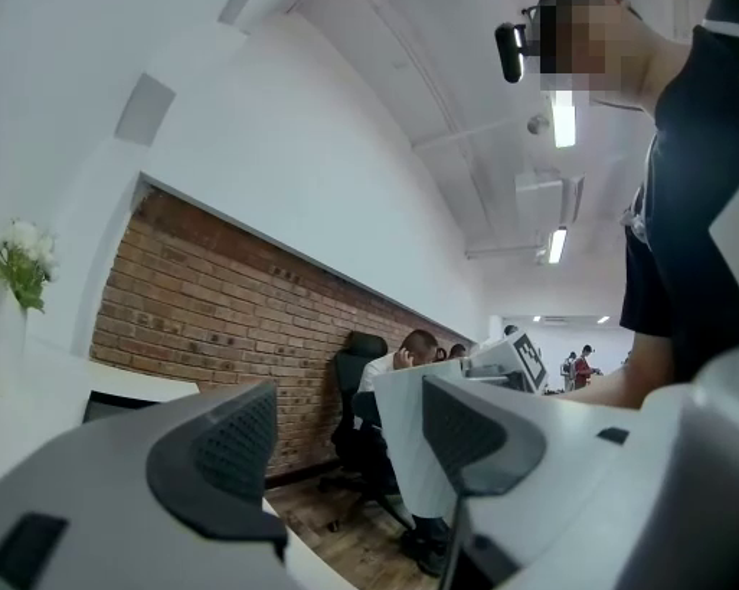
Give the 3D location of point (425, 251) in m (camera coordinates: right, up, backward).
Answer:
(0.583, 0.449, -2.191)

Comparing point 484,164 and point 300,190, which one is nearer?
point 300,190

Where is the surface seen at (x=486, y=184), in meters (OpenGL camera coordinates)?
(1.564, 1.428, -2.505)

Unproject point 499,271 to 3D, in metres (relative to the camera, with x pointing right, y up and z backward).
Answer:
(3.074, 0.526, -4.772)

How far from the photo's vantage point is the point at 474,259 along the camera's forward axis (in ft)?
13.48

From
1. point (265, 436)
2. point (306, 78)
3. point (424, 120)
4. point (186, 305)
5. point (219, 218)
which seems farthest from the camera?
point (424, 120)

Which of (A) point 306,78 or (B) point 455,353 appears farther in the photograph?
(B) point 455,353

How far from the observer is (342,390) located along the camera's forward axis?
124.0 centimetres

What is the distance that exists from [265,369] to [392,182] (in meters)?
1.66

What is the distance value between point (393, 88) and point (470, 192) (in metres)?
1.62

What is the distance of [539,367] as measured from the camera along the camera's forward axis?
0.20m

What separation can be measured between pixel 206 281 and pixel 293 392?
2.525 ft

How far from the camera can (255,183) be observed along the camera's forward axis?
815mm

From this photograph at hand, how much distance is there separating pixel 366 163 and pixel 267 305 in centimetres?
118.9

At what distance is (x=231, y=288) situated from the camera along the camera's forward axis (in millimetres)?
885

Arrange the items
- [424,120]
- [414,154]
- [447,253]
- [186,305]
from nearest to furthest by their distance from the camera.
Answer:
[186,305] → [424,120] → [414,154] → [447,253]

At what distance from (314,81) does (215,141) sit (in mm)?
854

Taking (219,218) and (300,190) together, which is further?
(300,190)

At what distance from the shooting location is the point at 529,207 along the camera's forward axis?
6.801 feet

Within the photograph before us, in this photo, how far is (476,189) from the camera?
2424mm

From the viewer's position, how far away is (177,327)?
70.5cm

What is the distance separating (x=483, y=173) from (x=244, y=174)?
2.71 metres

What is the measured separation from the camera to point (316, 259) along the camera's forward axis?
3.642 feet
